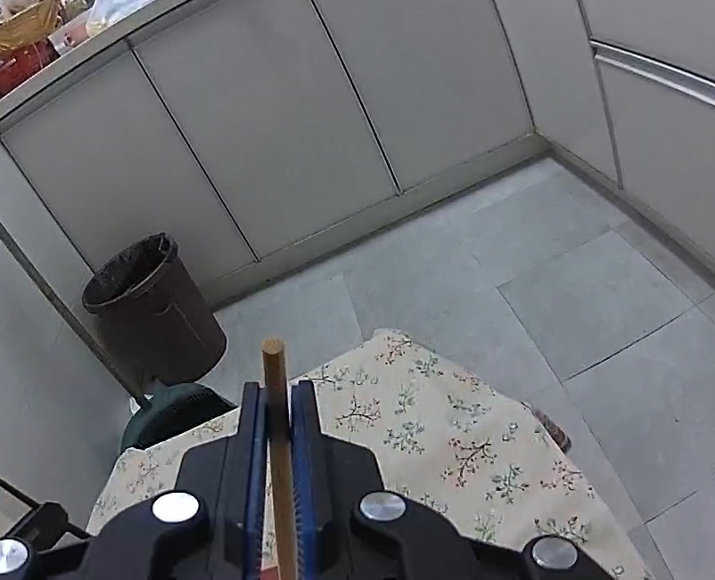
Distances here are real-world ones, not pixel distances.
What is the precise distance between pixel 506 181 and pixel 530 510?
1.09 meters

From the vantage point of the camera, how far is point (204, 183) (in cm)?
126.7

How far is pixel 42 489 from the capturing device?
0.80 m

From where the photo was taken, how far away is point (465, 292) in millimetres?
1158

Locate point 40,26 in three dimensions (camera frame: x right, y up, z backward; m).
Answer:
(-0.760, 0.651, -1.069)

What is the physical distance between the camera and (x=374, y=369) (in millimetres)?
679

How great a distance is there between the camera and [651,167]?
2.917ft

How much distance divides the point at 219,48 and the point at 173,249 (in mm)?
464

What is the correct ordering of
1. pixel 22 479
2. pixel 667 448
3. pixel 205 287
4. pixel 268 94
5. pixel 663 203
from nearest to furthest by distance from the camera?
pixel 667 448, pixel 22 479, pixel 663 203, pixel 268 94, pixel 205 287

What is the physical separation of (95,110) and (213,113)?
0.28 metres

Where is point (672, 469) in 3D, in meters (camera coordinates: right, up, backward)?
(0.464, -0.258, -0.672)

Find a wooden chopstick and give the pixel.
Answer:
(276, 426)

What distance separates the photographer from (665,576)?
0.56 meters

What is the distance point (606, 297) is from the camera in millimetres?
974

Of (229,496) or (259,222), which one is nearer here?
(229,496)

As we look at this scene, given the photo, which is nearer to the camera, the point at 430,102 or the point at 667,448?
the point at 667,448

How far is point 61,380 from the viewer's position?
3.290 ft

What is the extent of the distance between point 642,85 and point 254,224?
95.3 cm
